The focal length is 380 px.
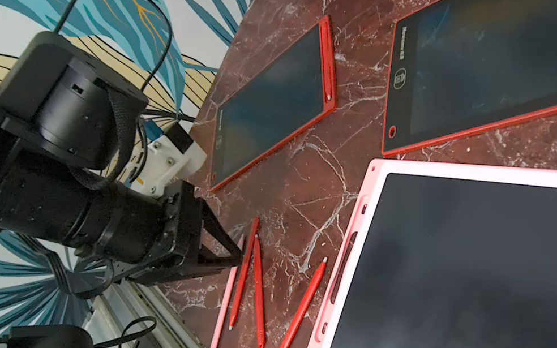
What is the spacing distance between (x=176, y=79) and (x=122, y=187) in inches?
16.49

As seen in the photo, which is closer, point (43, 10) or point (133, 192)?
point (133, 192)

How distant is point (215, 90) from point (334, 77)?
28.8 cm

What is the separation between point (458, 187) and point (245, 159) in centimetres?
30.1

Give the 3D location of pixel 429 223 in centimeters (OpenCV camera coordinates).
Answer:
(11.3, 3.4, 26.7)

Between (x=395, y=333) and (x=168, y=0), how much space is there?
62.7 centimetres

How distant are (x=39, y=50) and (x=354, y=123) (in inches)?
9.56

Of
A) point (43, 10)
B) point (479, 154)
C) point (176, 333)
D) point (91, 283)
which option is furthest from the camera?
point (91, 283)

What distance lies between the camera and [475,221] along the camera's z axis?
240 mm

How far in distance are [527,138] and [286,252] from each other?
0.776 ft

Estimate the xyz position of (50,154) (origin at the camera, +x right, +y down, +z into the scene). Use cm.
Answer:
(-14.3, -0.9, 28.6)

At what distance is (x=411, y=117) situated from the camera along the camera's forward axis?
324mm

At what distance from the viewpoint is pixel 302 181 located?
410mm

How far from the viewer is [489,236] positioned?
0.23 meters

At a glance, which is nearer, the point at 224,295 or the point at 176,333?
the point at 224,295

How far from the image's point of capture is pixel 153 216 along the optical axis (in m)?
0.34

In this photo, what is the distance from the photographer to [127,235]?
324 mm

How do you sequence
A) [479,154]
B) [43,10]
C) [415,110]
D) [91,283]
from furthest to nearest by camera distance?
[91,283]
[43,10]
[415,110]
[479,154]

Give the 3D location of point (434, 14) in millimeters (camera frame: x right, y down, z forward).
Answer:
(146, -137, 352)

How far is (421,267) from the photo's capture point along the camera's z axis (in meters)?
0.26

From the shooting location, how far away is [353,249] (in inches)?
12.35

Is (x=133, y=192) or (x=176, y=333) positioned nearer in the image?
(x=133, y=192)

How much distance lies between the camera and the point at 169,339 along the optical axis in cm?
48.2
